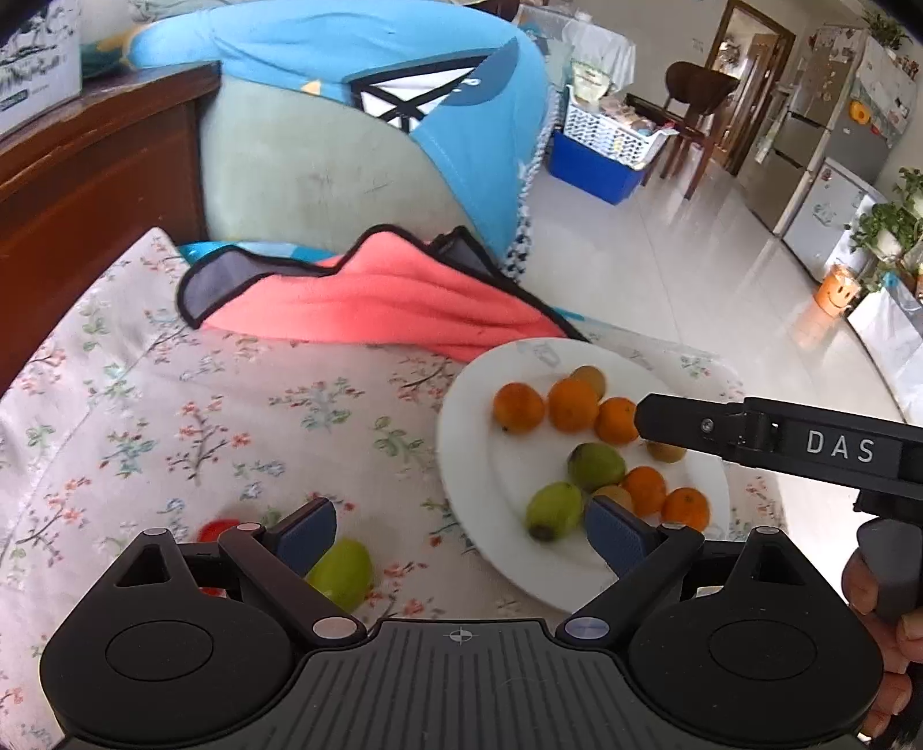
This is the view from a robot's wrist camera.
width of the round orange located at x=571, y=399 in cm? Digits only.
3.2

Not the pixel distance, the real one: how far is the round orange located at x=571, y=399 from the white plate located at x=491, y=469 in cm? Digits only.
6.6

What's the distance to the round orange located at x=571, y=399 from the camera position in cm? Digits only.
25.7

